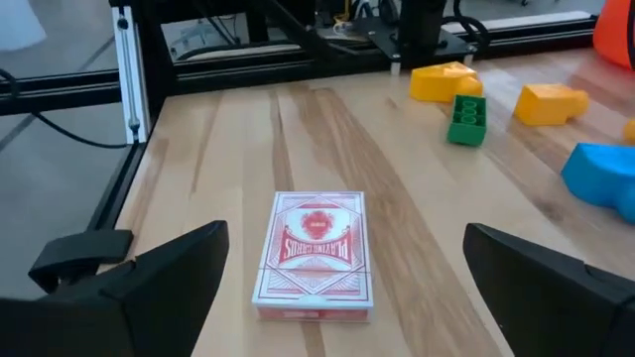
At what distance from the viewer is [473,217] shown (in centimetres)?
24.0

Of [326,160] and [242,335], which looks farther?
[326,160]

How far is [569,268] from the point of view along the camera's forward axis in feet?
0.238

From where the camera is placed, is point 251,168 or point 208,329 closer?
point 208,329

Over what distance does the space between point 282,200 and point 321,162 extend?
74mm

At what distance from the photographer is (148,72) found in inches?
15.29

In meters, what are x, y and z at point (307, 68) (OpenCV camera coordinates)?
(-0.013, -0.148, 0.433)

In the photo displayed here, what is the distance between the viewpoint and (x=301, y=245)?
20.6cm

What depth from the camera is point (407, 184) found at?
27.1cm

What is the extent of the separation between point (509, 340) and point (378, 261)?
0.128 m

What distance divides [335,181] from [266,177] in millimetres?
62

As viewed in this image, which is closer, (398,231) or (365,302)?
(365,302)

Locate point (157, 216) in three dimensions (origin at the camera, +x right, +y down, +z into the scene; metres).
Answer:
(-0.127, 0.030, 0.256)

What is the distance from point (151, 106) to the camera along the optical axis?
0.394m

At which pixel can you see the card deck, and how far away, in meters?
(316, 256), 0.200 meters

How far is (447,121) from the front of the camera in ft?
1.128

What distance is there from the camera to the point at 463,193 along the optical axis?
260mm

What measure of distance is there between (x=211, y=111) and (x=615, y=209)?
15.45 inches
